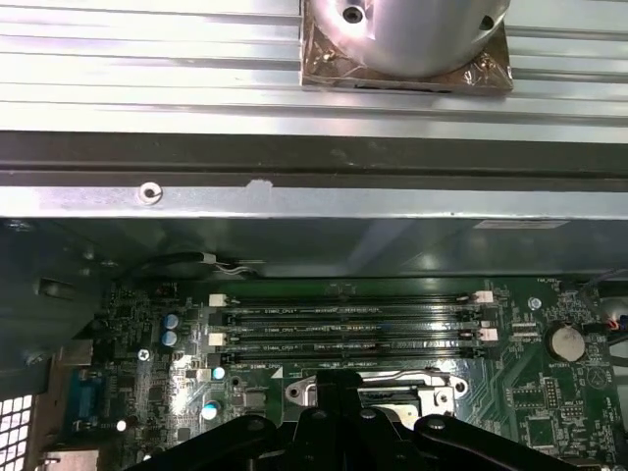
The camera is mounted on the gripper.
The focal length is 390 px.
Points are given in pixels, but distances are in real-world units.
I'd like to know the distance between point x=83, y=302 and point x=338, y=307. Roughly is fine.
128 mm.
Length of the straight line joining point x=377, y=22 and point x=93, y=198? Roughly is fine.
236 mm.
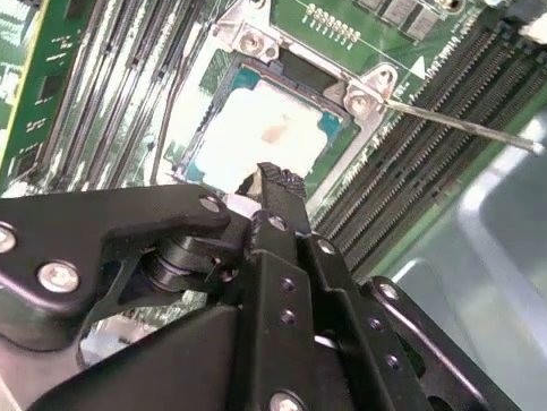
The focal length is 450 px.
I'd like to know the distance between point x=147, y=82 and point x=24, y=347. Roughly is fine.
127 mm.
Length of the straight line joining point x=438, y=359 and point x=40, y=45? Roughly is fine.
140 mm.
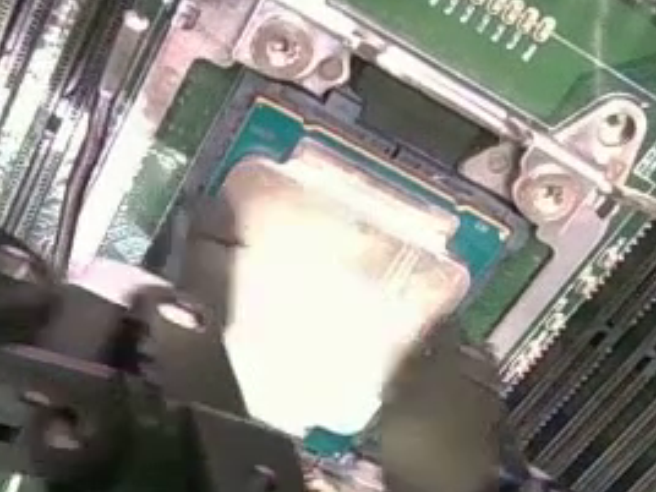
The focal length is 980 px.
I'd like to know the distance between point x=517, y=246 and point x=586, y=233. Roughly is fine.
12 mm.
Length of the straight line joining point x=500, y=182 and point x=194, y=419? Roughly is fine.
82 mm.
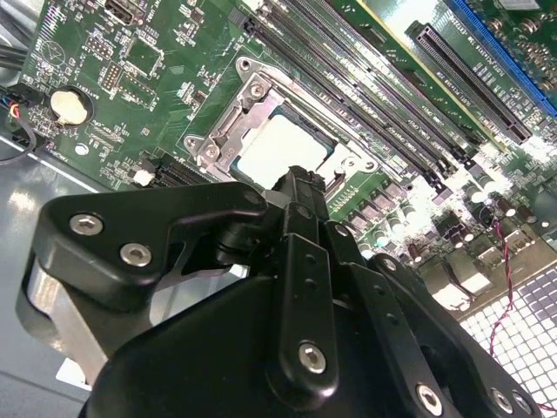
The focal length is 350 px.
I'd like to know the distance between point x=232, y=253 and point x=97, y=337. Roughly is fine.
50 mm.
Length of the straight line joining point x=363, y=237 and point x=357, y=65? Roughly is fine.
116 mm.
